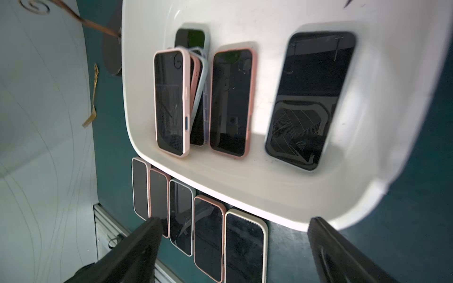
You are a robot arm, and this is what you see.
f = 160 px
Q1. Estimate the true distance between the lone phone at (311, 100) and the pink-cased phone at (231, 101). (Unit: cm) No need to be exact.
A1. 11 centimetres

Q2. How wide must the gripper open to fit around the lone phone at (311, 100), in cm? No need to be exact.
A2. 7 centimetres

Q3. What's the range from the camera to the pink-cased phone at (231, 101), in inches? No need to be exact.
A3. 10 inches

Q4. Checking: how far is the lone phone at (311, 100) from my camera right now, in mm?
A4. 193 millimetres

